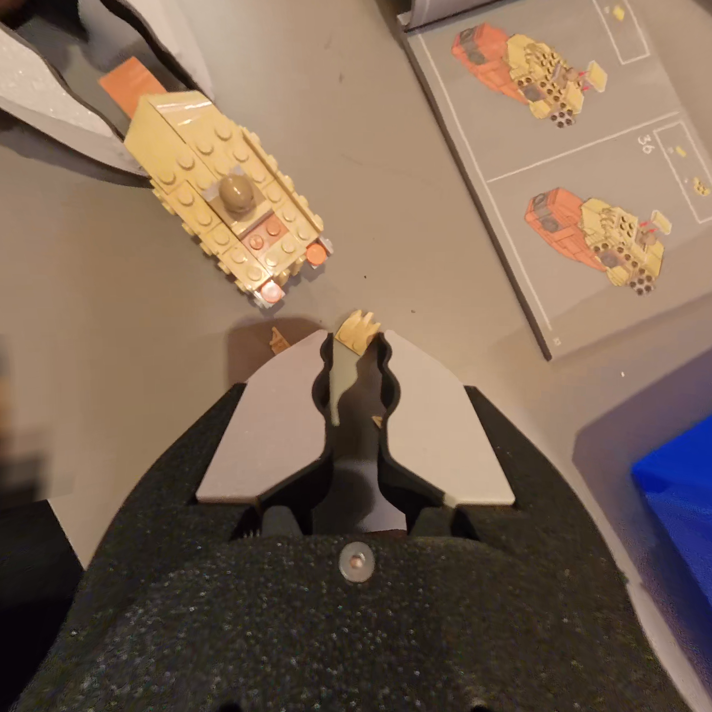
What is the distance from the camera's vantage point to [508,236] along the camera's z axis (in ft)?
0.496

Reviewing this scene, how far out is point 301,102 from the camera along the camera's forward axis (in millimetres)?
156

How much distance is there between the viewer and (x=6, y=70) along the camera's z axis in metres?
0.104

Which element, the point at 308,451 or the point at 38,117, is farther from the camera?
the point at 38,117

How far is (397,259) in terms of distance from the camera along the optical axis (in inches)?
5.97

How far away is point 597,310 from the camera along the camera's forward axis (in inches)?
5.90

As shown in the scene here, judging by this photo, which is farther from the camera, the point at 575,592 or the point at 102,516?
the point at 102,516

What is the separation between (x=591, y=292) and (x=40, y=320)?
269 millimetres

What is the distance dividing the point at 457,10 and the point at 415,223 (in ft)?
0.365

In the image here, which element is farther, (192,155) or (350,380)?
(350,380)

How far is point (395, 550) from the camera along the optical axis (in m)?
0.051

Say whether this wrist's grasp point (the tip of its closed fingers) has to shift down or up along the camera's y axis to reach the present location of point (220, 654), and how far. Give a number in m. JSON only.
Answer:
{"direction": "down", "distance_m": 0.050}

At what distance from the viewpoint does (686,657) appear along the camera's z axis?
14.0 centimetres

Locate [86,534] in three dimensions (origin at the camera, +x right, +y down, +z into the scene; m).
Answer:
(-0.121, 0.080, 0.134)

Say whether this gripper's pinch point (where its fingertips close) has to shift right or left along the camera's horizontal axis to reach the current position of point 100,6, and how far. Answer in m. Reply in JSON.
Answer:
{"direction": "left", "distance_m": 0.133}

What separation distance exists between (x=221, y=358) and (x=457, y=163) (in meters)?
0.157

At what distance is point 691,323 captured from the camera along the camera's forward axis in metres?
0.155

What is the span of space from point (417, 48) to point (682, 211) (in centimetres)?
16.3

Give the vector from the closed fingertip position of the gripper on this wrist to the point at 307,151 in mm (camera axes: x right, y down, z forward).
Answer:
(-25, -96, 10)

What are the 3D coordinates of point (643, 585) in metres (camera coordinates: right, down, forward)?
(0.137, 0.109, 0.142)

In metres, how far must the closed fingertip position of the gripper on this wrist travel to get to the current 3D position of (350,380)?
0.022

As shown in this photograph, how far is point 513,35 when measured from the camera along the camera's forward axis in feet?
0.522

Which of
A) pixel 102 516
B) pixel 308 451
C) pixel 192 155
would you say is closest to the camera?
pixel 308 451

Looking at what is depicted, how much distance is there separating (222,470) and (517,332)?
145 mm

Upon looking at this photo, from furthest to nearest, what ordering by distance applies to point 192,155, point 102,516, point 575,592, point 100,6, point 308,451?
point 100,6 → point 102,516 → point 192,155 → point 308,451 → point 575,592

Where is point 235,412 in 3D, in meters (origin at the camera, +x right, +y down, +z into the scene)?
(-0.034, 0.016, 0.083)

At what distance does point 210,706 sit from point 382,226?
0.162 metres
